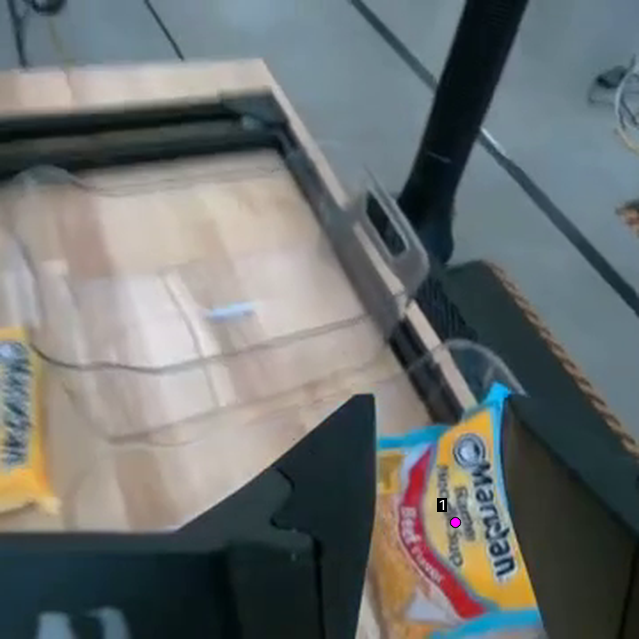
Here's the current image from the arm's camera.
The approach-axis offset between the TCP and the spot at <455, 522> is eighteen centimetres.
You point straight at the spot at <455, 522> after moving two centimetres right and seventeen centimetres down.
